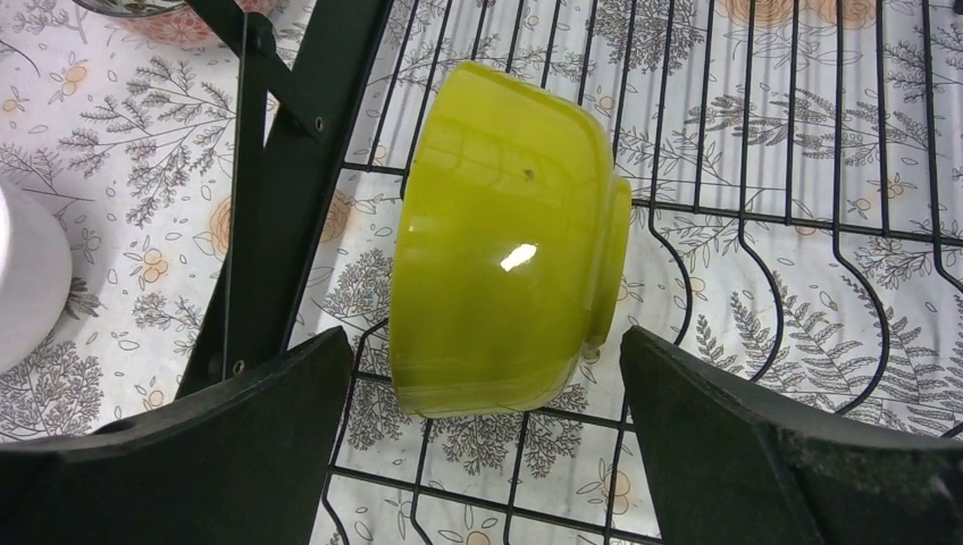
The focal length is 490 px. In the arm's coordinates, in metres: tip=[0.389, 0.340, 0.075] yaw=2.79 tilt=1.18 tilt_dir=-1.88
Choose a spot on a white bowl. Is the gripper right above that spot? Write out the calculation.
White bowl: at (34, 250)
Spot straight below the gripper: (483, 338)
Error right in the image ≈ -0.200 m
Error up in the image ≈ 0.049 m
Image right, in the arm's axes = (cos(yaw), sin(yaw)) = (cos(2.79), sin(2.79)) = (-0.939, 0.344)
Image up, in the arm's axes = (-sin(yaw), cos(yaw)) = (-0.344, -0.939)
Move = error right × image right + error up × image up = -0.200 × (-0.939, 0.344) + 0.049 × (-0.344, -0.939) = (0.171, -0.115) m
New position = tip + move = (0.389, 0.340) + (0.171, -0.115) = (0.560, 0.225) m
Distance to move = √(0.171² + (-0.115)²) = 0.206 m
Lined up (within 0.02 m)? 0.206 ≥ 0.02, so no
